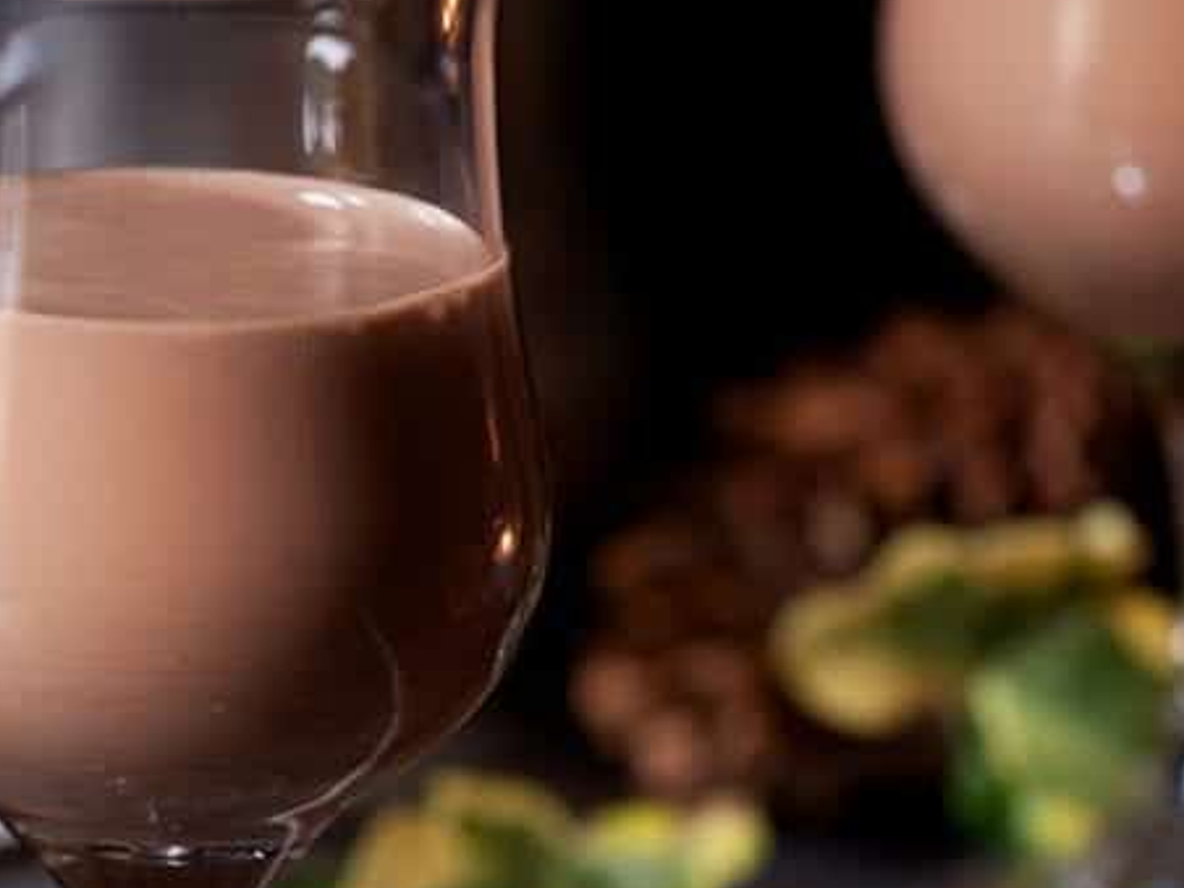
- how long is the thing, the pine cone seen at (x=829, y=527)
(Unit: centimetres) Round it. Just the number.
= 6
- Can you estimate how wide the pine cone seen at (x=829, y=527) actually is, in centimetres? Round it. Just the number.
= 4
